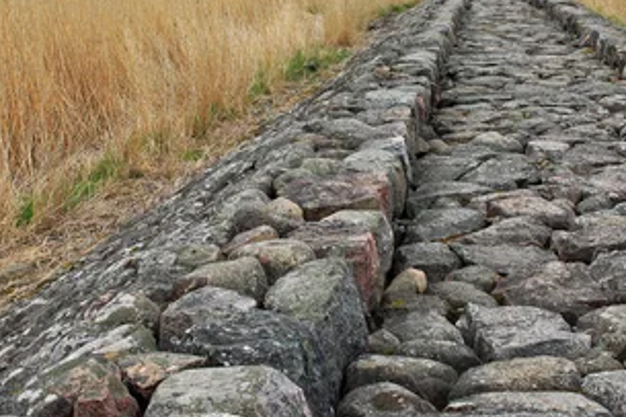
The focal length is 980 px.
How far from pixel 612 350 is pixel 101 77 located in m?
4.20

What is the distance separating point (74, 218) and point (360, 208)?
1.64 meters

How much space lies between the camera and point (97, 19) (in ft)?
21.3

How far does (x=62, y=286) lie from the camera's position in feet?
10.8

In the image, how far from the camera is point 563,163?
14.6 ft

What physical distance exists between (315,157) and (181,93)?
2806mm

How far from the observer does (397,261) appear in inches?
127

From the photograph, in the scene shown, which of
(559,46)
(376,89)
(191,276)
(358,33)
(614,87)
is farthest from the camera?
(358,33)

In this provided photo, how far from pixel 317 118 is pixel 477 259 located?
1.83 meters

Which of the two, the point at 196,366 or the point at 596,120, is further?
the point at 596,120

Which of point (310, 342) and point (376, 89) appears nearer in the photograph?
point (310, 342)

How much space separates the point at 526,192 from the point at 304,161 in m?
0.93

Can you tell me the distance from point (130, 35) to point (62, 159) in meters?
1.55

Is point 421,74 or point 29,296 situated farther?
point 421,74

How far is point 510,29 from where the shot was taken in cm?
1091

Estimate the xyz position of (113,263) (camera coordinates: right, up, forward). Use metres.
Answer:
(-0.64, -0.18, 3.18)

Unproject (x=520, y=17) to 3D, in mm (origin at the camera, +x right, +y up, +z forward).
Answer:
(2736, 2518, 12740)

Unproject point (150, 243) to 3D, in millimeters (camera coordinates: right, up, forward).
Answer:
(-555, -118, 3393)

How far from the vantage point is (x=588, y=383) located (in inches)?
88.0

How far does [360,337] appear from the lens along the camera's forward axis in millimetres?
2462

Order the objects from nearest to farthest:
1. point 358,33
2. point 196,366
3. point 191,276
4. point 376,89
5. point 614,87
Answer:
point 196,366 < point 191,276 < point 376,89 < point 614,87 < point 358,33

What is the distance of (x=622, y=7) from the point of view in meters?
13.3

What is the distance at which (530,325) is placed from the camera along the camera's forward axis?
8.50 feet
